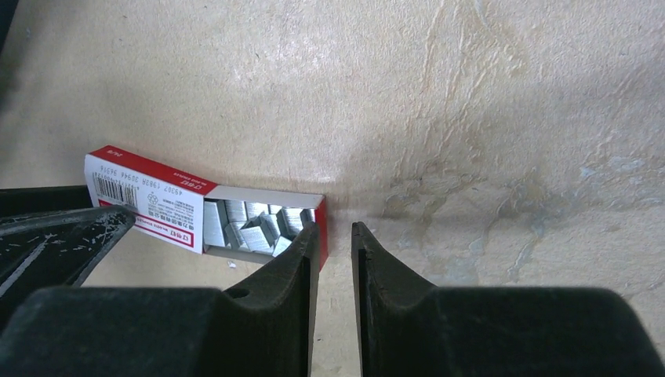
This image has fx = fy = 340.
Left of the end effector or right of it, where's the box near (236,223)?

left

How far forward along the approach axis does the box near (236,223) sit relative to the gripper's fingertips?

roughly 1.3 centimetres

